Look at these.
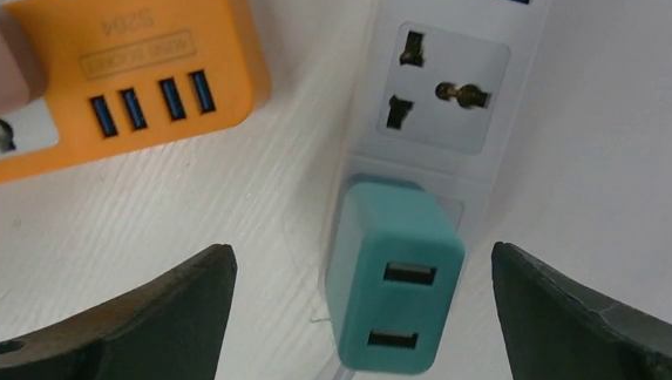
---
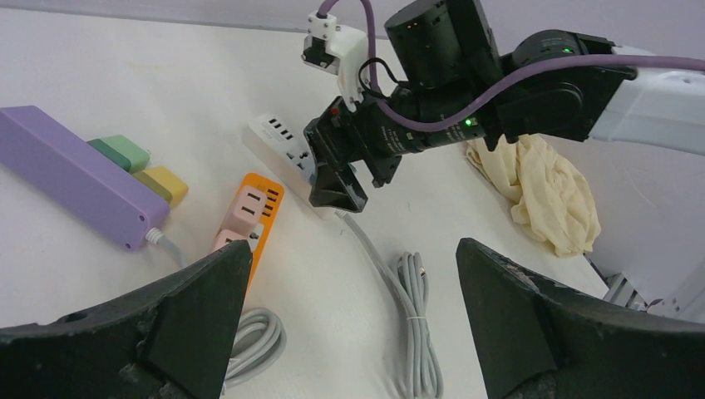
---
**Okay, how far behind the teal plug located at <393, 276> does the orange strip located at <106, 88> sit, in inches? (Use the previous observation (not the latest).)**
~1.3 inches

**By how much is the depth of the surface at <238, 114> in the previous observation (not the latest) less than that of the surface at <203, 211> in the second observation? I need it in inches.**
9.4 inches

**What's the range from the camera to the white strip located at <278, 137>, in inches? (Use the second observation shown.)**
~18.2 inches

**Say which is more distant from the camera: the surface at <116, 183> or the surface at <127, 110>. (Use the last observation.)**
The surface at <127, 110>

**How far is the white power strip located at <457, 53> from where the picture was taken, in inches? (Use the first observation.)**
~5.8 inches

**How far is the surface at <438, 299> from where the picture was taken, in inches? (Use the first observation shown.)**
~4.8 inches

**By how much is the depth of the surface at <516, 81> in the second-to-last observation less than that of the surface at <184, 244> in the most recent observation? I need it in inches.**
8.4 inches

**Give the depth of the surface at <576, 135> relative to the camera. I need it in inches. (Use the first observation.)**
~7.3 inches

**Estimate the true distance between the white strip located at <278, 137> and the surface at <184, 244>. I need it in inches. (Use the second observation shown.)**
~7.0 inches

